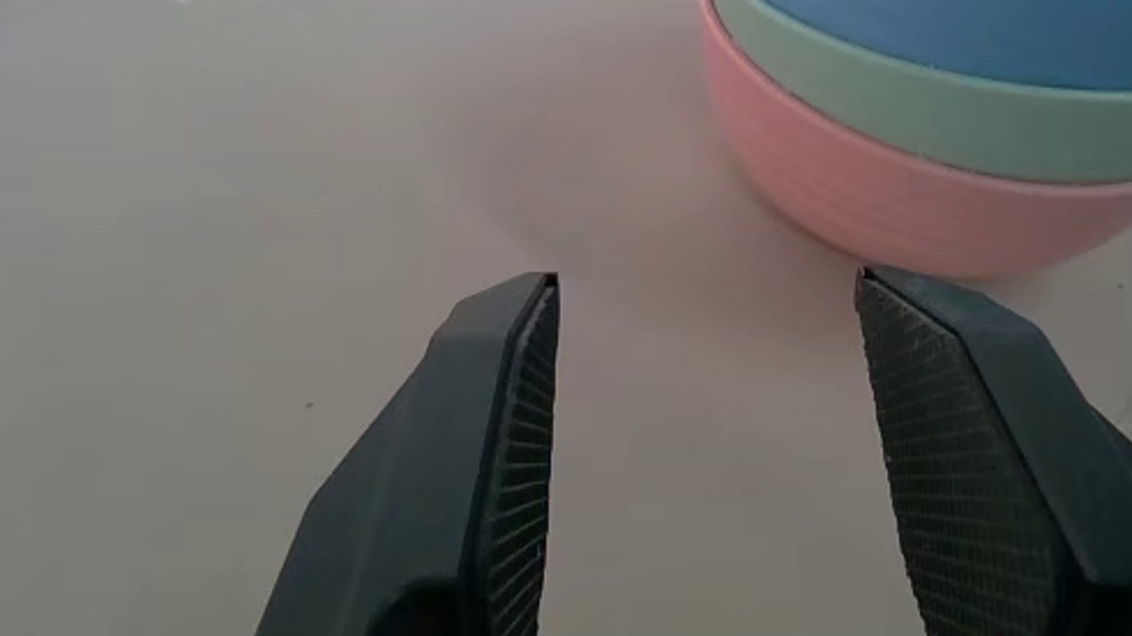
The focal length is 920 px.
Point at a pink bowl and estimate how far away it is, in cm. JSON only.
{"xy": [881, 203], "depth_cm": 20.5}
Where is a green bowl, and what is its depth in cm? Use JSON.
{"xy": [1038, 134], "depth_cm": 18.2}
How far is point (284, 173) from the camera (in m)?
0.240
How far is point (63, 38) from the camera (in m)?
0.275
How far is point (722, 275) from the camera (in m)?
0.232
